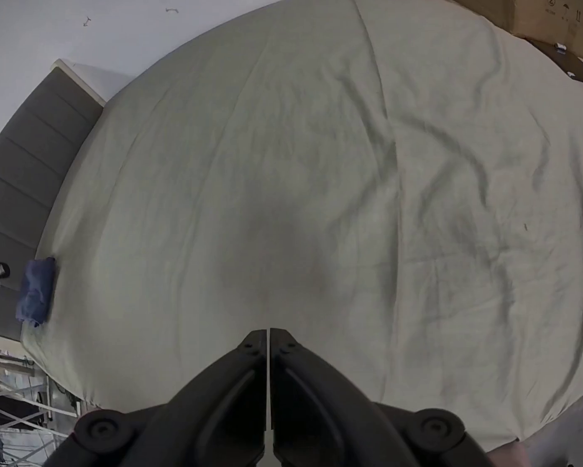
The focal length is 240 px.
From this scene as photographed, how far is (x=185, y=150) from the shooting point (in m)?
0.333

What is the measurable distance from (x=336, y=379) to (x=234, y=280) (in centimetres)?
16.9

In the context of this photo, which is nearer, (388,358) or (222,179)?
(388,358)

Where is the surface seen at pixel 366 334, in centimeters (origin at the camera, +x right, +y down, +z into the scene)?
(6.0, 7.8, 17.0)

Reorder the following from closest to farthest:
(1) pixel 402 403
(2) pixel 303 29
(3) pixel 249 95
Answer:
(1) pixel 402 403 → (3) pixel 249 95 → (2) pixel 303 29

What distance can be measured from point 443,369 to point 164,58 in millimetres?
1189

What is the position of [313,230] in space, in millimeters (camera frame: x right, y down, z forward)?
(20, -3, 217)

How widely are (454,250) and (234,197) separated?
22.8 cm

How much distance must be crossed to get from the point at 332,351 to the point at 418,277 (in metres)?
0.090

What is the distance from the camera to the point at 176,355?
20.8cm

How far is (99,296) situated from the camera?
27.9cm

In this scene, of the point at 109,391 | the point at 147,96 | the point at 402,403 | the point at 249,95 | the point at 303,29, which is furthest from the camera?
the point at 147,96

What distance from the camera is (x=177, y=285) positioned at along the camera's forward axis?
0.239 metres

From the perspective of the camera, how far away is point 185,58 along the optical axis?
1.898 ft

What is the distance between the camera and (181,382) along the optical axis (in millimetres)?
195

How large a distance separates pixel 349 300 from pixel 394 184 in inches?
4.51

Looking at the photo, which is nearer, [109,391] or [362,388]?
[362,388]

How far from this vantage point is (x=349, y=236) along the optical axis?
0.205 m

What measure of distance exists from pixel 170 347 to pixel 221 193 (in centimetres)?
18.5

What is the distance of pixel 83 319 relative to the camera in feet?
0.903

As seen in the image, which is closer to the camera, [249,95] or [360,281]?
[360,281]

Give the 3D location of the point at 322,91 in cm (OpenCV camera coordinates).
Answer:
(4.7, -19.4, 29.0)

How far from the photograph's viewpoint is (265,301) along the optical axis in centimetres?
20.4
